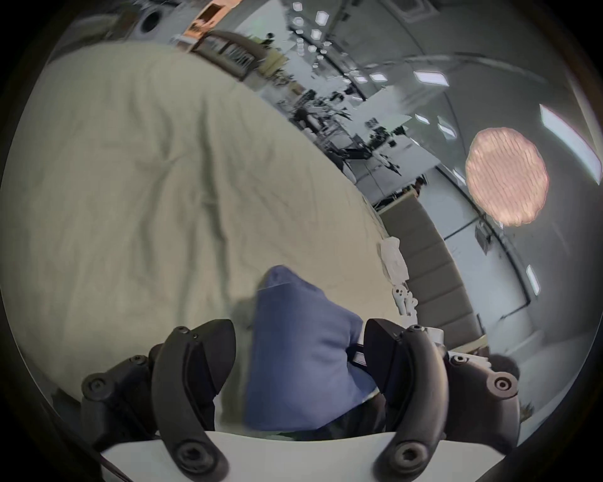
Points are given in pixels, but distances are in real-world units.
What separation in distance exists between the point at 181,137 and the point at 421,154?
3687 millimetres

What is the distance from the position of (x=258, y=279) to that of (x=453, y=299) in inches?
41.55

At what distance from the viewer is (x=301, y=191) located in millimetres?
450

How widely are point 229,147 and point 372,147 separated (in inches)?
109.92

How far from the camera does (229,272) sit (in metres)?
0.192

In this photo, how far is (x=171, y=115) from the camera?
0.716ft

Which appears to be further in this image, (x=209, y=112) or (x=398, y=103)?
(x=398, y=103)

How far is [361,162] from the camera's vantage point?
3849 millimetres

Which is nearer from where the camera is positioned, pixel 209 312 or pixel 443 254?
pixel 209 312

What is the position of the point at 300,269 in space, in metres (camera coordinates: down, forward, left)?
(0.047, 0.294, 0.003)

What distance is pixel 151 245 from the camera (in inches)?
5.28

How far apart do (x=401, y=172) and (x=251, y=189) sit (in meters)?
3.327

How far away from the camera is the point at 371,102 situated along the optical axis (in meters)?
4.396

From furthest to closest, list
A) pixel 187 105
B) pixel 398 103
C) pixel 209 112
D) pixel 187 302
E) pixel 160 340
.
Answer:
pixel 398 103 → pixel 209 112 → pixel 187 105 → pixel 187 302 → pixel 160 340

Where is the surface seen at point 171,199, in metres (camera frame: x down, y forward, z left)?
(-0.050, 0.172, 0.155)

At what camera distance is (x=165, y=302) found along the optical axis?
0.124m

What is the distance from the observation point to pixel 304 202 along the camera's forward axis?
0.432m

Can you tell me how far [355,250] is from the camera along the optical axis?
547 mm

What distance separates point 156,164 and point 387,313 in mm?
695

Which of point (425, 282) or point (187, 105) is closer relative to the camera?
point (187, 105)

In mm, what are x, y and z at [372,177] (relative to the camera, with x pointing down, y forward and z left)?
(-1321, 3338, -1461)

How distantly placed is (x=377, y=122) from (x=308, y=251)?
645.5cm

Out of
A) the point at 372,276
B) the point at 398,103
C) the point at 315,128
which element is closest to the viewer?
the point at 372,276
